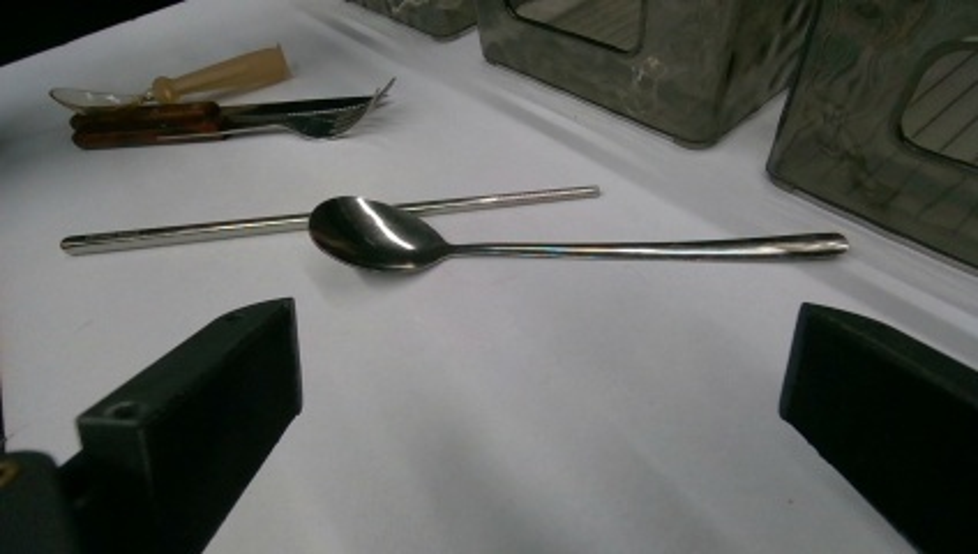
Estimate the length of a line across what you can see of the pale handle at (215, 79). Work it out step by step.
True span ≈ 8.2 cm
Edge pixels: (153, 95), (285, 62)
Span in pixels = √((285 - 153)² + (95 - 62)²) = 136 px
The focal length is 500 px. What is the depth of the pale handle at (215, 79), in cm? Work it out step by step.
Depth = focal length · true span / span in pixels = 500 · 8.2 / 136 = 30.1 cm
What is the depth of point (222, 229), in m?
0.22
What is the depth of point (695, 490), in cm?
12.1
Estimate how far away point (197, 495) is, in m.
0.06
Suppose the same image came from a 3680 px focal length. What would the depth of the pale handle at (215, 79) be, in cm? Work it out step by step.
Depth = focal length · true span / span in pixels = 3680 · 8.2 / 136 = 221.9 cm
